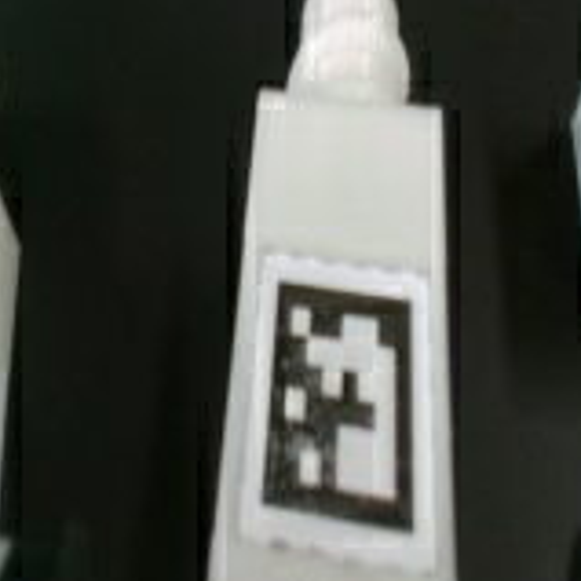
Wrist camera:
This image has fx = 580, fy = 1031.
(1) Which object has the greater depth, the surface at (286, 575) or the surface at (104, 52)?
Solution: The surface at (104, 52).
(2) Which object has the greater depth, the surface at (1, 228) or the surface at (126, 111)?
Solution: The surface at (126, 111).
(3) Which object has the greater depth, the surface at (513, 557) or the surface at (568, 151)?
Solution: The surface at (568, 151).
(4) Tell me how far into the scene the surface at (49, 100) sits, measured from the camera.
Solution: 13.8 cm.
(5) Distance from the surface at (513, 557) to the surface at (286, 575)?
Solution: 5.1 cm.
